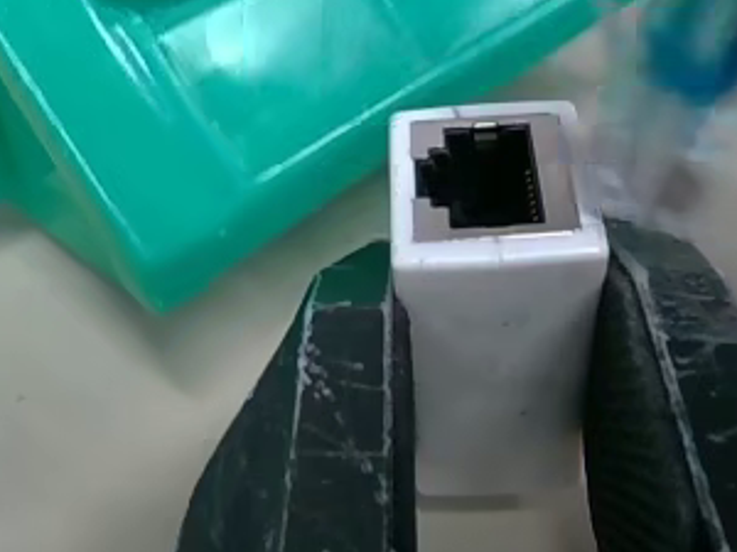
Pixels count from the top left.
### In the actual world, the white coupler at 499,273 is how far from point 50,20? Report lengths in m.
I get 0.046 m.

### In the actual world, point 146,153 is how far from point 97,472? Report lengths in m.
I get 0.040 m.

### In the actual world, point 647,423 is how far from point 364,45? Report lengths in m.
I get 0.051 m.

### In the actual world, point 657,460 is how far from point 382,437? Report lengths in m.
I get 0.018 m.

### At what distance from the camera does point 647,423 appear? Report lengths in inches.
2.6 in or so.

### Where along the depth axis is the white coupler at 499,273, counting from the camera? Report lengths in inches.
3.2 in from the camera.

